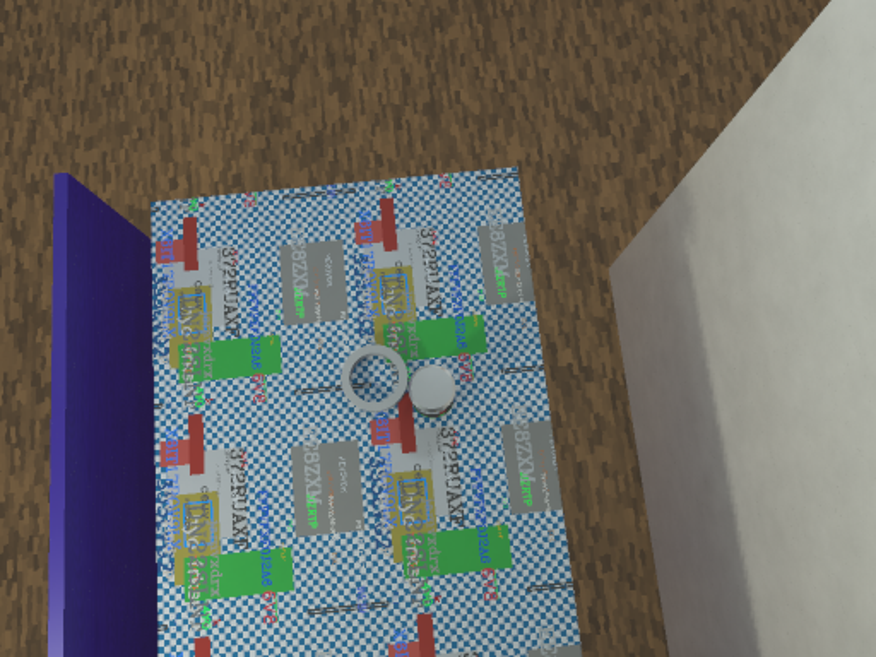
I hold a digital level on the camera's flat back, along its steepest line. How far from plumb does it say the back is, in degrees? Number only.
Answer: 78
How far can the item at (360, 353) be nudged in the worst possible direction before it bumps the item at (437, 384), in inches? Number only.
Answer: 0.4
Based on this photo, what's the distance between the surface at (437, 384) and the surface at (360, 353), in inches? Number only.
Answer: 6.5
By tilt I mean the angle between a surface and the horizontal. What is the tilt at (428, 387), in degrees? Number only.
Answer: 0
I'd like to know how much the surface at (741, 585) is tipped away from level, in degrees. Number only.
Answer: 90
